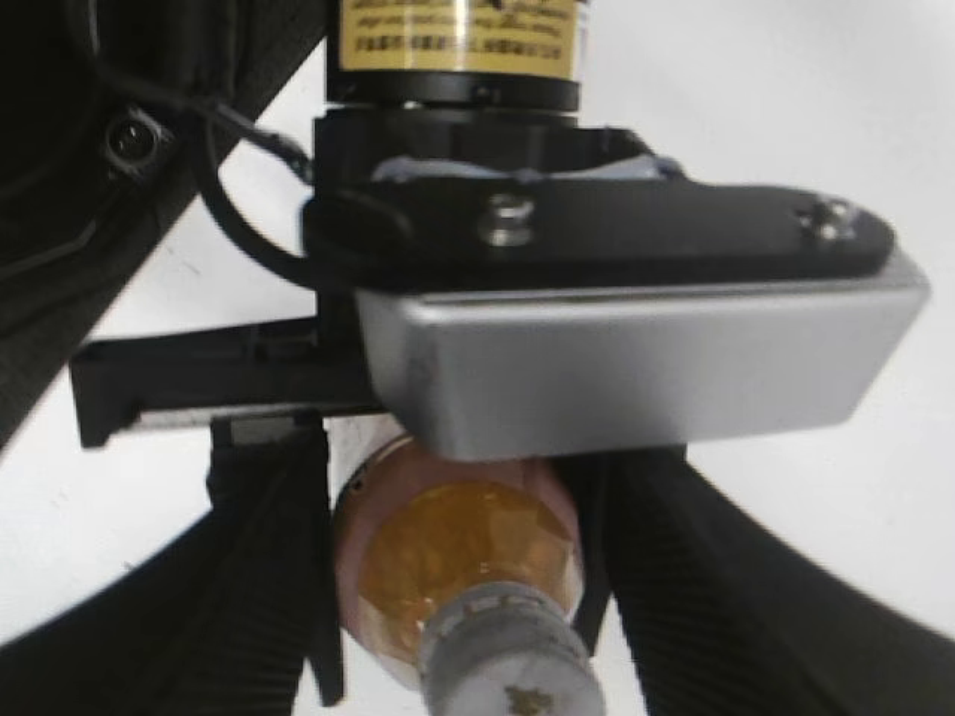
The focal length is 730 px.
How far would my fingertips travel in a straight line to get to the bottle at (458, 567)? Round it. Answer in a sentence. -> The Euclidean distance from the gripper fingertips to the bottle at (458, 567) is 2cm.
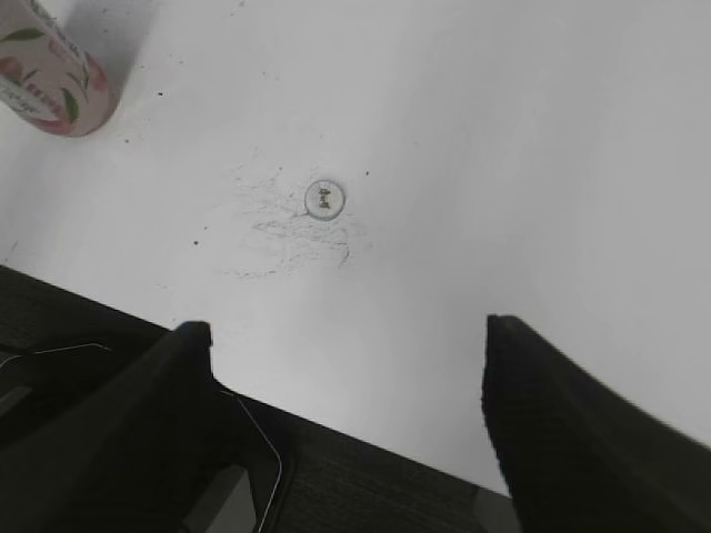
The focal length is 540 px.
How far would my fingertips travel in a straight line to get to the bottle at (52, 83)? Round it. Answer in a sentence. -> The Euclidean distance from the gripper fingertips to the bottle at (52, 83) is 30cm.
